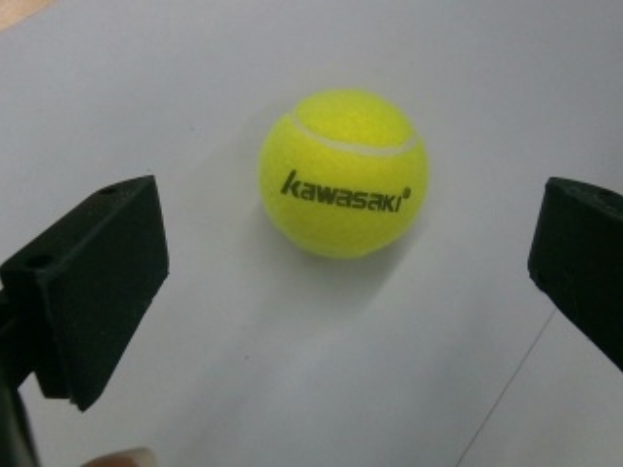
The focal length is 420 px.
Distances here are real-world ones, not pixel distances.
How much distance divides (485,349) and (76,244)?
0.171 metres

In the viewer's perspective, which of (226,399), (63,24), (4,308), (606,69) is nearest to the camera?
(4,308)

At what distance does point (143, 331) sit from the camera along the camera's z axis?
0.173m

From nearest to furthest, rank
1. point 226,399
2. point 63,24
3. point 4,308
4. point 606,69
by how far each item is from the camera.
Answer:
point 4,308 → point 226,399 → point 63,24 → point 606,69

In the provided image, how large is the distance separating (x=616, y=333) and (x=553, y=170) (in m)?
0.178

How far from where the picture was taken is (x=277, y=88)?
225mm

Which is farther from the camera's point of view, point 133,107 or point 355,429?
point 133,107

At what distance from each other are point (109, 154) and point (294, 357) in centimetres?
12.9

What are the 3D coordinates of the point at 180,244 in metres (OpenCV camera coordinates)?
(-0.058, 0.005, 0.189)

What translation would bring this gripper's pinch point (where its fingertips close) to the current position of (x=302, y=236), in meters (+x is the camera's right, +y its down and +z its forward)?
(-0.010, 0.006, 0.048)

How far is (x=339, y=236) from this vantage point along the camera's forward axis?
0.150 m

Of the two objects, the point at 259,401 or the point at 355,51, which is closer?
the point at 259,401

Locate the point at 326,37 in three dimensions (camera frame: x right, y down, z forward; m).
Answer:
(0.009, -0.112, 0.242)

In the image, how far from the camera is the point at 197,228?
0.631 feet

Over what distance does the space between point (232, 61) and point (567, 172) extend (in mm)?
192

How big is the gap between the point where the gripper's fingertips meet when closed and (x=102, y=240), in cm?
5.5

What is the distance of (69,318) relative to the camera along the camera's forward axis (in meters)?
0.066

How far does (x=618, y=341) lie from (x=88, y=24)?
10.69 inches

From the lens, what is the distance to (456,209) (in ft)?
0.686

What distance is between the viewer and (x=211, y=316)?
17.8cm

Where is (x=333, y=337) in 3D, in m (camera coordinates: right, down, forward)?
(0.010, 0.044, 0.180)

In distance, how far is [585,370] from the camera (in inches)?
7.32

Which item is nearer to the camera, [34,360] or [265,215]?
[34,360]

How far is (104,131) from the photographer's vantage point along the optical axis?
20.7 cm

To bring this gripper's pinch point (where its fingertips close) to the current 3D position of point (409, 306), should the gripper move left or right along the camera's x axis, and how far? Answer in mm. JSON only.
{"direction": "right", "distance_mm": 37}

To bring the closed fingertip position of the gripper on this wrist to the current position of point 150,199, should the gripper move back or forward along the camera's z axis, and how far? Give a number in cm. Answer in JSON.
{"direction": "back", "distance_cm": 1.7}

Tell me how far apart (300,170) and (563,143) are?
17.2 centimetres
